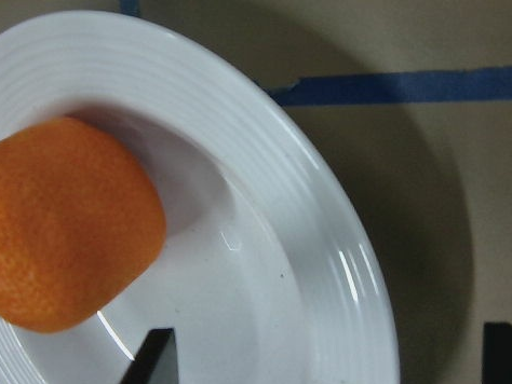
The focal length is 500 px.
Looking at this photo's reflection in a mirror, which side of the picture is the orange at 53,215 on, right or left? Answer: right
If the camera pans right, will the orange at 53,215 drift toward the middle of the frame? Answer: no
